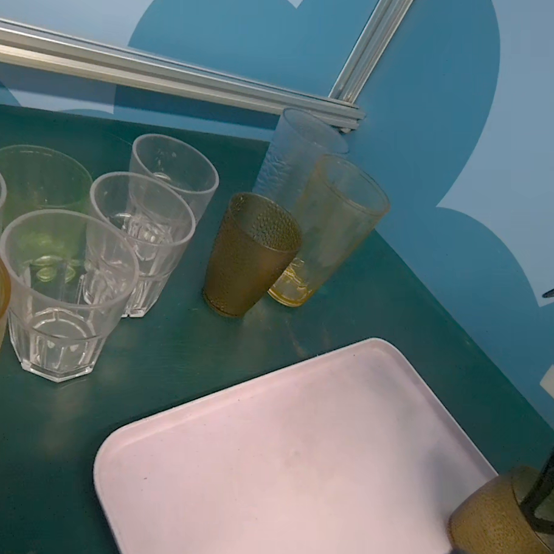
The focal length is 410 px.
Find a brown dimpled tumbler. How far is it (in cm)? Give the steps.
Position in the image: (256, 242)
Edge pixels: (214, 245), (282, 271)
Apparent span = sqrt((282 - 214)**2 + (271 - 245)**2) = 73 px
Physical span ~ 6.5 cm
Depth = focal length * physical span / apparent span = 410 * 6.5 / 73 = 36.5 cm
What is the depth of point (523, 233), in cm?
58.3
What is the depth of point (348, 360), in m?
0.45
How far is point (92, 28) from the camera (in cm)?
47.4
